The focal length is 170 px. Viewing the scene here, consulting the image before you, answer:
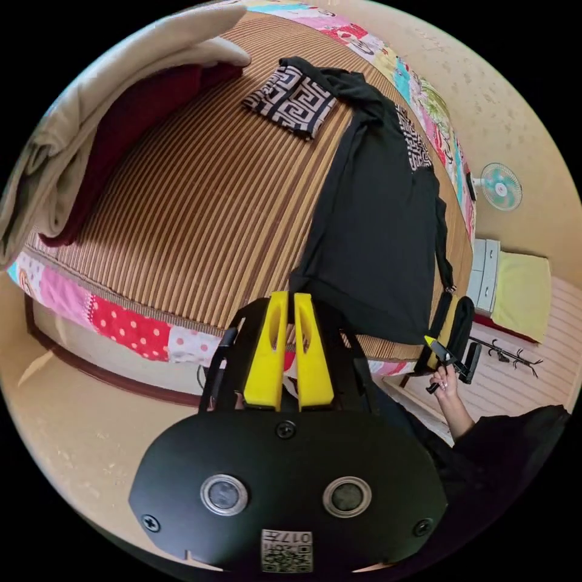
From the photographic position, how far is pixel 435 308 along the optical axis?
0.502 metres

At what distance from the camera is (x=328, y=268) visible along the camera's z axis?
23.2 centimetres

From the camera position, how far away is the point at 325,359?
7.7 centimetres

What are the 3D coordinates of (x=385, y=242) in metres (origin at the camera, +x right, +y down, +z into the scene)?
(0.160, -0.095, 0.267)

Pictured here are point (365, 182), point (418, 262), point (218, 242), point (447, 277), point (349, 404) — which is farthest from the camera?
point (447, 277)

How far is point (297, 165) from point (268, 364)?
0.221 meters

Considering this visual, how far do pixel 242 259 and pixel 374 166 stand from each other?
0.901ft

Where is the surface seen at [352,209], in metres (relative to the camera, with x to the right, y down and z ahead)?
(0.085, -0.128, 0.224)

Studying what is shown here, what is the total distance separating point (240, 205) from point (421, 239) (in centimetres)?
40.1

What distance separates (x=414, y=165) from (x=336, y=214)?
12.46 inches

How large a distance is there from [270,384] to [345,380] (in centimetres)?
3.2

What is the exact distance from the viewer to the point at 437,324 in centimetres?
50.8

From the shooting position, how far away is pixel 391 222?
26.7 cm

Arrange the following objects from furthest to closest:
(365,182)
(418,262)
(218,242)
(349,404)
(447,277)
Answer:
(447,277) → (418,262) → (365,182) → (218,242) → (349,404)

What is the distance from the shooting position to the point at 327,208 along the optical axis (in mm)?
204

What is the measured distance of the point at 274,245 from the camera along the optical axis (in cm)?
19.1

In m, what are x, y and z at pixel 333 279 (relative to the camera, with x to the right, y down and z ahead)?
(0.054, -0.024, 0.237)

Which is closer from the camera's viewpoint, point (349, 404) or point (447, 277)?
point (349, 404)

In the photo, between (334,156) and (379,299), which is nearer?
(334,156)

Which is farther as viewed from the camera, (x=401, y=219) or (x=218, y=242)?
(x=401, y=219)

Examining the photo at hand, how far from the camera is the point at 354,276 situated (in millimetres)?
249

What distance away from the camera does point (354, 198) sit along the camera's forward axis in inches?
8.76

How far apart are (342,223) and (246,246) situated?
0.136 m
